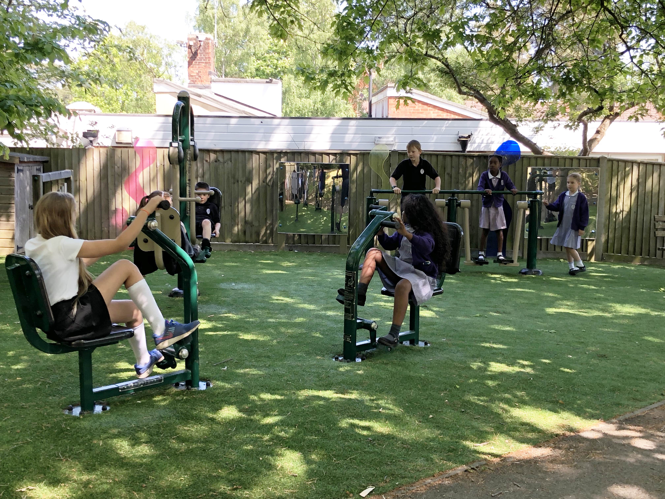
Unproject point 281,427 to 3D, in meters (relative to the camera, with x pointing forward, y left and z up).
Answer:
(3.76, 0.30, -1.04)

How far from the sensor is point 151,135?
17047mm

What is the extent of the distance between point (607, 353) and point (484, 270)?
4.98 meters

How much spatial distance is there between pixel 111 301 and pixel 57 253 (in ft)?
1.69

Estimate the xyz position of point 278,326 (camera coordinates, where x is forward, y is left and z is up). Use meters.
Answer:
(6.29, 0.53, -0.75)

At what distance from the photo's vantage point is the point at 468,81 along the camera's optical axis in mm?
18531

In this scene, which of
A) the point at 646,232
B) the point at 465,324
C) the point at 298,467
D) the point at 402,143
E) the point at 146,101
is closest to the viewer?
the point at 298,467

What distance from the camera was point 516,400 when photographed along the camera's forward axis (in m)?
4.40

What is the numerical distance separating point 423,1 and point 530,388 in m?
7.61

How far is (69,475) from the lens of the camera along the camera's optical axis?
3.09m

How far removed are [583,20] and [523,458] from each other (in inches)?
335

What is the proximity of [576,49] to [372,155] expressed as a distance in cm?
784

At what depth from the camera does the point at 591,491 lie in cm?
316

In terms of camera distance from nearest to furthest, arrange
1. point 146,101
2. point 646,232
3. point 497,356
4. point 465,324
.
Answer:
1. point 497,356
2. point 465,324
3. point 646,232
4. point 146,101

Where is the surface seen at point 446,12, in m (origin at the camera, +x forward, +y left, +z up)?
(12.83, -2.28, 4.72)

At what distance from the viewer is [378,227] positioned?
16.9 ft

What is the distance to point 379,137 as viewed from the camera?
53.2 ft

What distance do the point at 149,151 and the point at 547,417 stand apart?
9942 millimetres

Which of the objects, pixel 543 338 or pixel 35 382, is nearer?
pixel 35 382

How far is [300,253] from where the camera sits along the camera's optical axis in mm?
12117

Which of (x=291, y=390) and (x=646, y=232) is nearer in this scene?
(x=291, y=390)

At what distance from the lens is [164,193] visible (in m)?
5.85

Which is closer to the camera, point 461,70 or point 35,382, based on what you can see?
point 35,382
